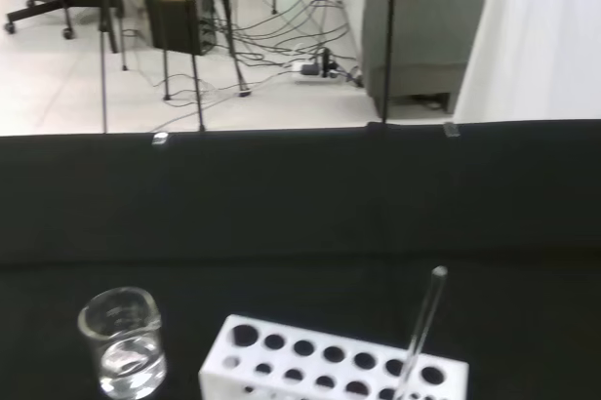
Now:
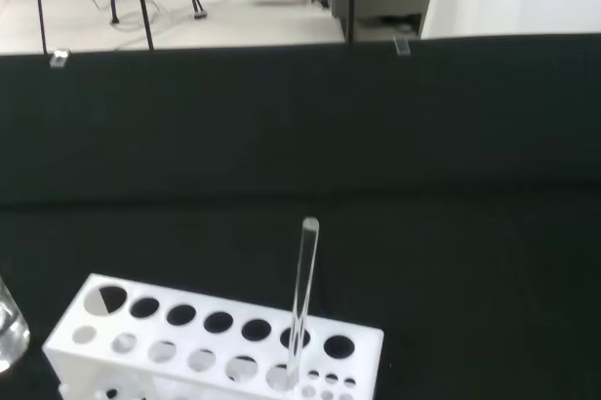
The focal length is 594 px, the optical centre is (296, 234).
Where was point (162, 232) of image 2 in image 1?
[262, 285]
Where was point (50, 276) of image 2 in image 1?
[175, 320]
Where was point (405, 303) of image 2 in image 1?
[473, 348]
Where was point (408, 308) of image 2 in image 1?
[476, 352]
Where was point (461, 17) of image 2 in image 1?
[493, 101]
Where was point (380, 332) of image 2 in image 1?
[467, 364]
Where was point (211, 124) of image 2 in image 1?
[293, 195]
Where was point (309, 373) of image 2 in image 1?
[410, 395]
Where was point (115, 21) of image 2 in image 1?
[167, 98]
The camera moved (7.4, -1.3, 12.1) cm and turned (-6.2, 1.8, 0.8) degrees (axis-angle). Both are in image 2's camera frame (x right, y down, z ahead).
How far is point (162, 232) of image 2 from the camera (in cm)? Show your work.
Match in image 1: (262, 285)
Lens distortion: small
With the camera's turn undone = (262, 285) rotated by (6.2, -1.8, -0.8) degrees = (244, 221)
Parallax in x = 244 - 162 = 82 px
Pixels from centre = 244 - 296 = -52 px
Depth = (focal length * move right - pixels from centre * move ahead) / parallax = (594 * 7.4 - (-52) * 12.1) / 82 = (4395.6 - (-629.2)) / 82 = 5024.8 / 82 = 61.3 cm
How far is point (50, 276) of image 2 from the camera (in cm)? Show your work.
Match in image 1: (175, 320)
Lens distortion: small
With the camera's turn undone = (175, 320) rotated by (6.2, -1.8, -0.8) degrees = (157, 257)
Parallax in x = 157 - 50 = 107 px
Pixels from centre = 157 - 296 = -139 px
Depth = (focal length * move right - pixels from centre * move ahead) / parallax = (594 * 7.4 - (-139) * 12.1) / 107 = (4395.6 - (-1681.9)) / 107 = 6077.5 / 107 = 56.8 cm
